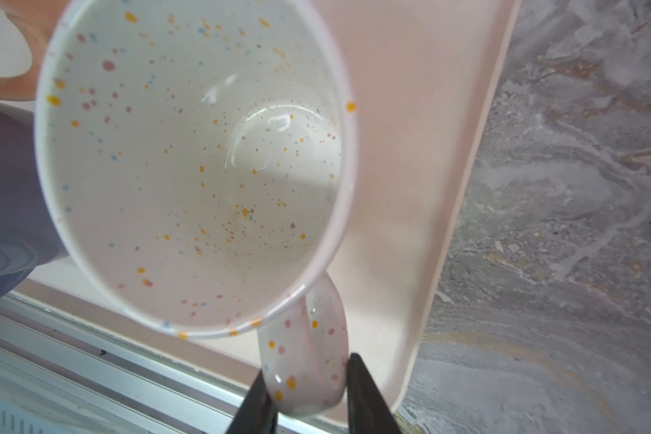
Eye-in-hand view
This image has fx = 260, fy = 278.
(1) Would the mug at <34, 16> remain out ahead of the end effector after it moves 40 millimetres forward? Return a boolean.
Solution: true
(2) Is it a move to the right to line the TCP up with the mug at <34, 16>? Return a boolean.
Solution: false
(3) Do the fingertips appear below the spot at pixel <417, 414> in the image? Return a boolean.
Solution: false
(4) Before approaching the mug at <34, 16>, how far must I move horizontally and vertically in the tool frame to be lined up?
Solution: left: 118 millimetres and up: 112 millimetres
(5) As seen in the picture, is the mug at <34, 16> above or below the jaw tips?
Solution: above
